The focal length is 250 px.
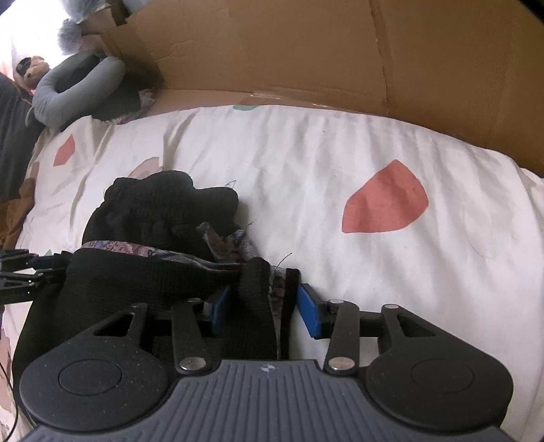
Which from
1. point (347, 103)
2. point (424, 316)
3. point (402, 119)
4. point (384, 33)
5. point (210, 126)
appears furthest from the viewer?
point (210, 126)

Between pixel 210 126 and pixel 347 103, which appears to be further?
pixel 210 126

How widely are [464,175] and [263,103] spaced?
0.26 m

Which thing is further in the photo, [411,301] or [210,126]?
[210,126]

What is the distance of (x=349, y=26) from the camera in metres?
0.17

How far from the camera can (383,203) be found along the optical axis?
6.69 inches

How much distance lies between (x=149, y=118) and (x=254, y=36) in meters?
0.23

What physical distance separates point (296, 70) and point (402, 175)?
0.624ft

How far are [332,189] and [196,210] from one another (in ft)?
0.34

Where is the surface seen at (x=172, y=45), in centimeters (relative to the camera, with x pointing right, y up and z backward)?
(-18.2, 35.2, -35.8)

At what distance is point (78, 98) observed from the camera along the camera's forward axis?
0.38 metres

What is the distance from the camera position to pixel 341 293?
0.492ft

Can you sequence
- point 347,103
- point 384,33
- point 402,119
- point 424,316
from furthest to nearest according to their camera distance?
point 347,103 → point 402,119 → point 384,33 → point 424,316

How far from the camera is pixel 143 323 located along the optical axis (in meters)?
0.07

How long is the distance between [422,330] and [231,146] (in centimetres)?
24.4

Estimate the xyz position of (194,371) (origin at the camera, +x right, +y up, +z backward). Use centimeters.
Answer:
(-1.8, -3.4, -5.2)

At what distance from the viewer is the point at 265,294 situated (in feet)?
0.42

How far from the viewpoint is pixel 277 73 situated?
0.29 meters

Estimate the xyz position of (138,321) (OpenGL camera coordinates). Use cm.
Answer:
(-4.3, -3.0, -7.2)

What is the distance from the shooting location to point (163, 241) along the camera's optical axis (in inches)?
6.04

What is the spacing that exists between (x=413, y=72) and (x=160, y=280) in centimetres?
25.6

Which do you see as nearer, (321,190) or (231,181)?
(321,190)

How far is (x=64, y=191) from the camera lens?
0.35 meters
